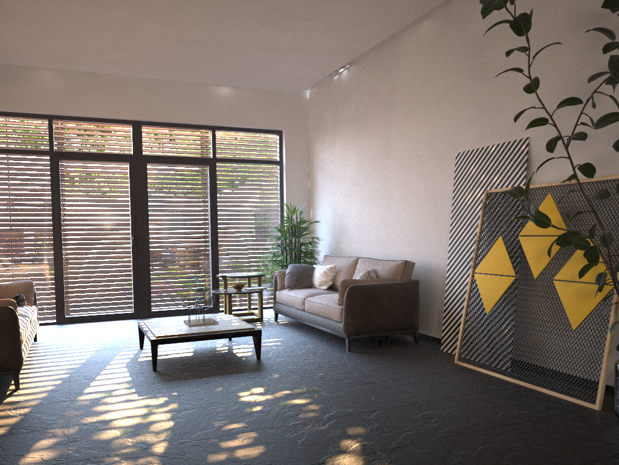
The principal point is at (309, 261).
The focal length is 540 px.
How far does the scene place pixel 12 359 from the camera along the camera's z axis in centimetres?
426

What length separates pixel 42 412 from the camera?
3.75 m

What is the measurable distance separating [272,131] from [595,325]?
597 centimetres

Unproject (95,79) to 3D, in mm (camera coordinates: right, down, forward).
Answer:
(-3004, -2553, 7504)

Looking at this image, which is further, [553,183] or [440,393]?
[553,183]

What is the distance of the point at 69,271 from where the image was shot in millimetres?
7635

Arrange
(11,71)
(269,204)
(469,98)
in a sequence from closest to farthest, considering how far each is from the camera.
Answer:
1. (469,98)
2. (11,71)
3. (269,204)

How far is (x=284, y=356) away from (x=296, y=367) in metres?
0.49

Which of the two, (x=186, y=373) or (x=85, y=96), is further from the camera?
(x=85, y=96)

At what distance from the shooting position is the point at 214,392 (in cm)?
415

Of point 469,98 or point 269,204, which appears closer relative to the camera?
point 469,98

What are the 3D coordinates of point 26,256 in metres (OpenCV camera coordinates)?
(-3.91, -0.08, 7.41)

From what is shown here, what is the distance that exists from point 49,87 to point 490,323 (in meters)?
6.43

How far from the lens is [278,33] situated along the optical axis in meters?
5.89

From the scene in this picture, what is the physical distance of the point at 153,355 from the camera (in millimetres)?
4827

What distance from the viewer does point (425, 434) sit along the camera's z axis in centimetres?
322

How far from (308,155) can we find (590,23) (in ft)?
17.3

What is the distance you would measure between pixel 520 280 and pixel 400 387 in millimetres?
1348

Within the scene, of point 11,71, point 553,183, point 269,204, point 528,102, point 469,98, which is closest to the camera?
point 553,183

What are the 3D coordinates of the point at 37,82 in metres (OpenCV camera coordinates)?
(-3.66, -2.41, 7.22)

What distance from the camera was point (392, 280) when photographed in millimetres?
5871

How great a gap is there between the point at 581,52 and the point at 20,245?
276 inches

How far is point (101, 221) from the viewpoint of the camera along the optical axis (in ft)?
25.5
